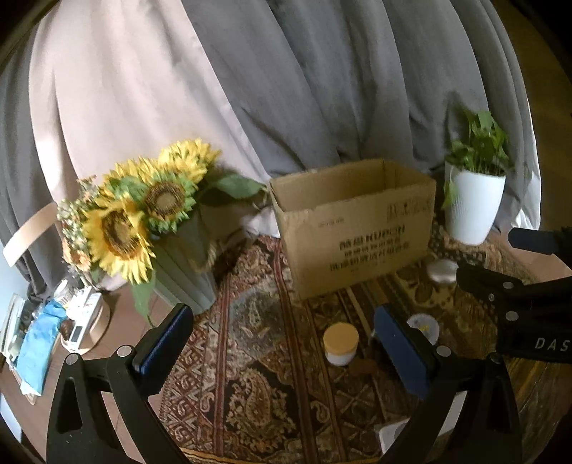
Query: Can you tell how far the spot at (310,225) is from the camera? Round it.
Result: Approximately 25 centimetres
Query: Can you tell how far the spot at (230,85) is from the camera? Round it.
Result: Approximately 33 centimetres
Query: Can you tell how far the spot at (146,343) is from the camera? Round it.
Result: Approximately 7 centimetres
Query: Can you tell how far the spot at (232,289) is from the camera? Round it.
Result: Approximately 38 centimetres
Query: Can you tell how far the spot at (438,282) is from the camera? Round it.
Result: Approximately 27 centimetres
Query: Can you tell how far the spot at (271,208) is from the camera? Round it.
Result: Approximately 47 centimetres
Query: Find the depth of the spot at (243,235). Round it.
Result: Approximately 48 centimetres
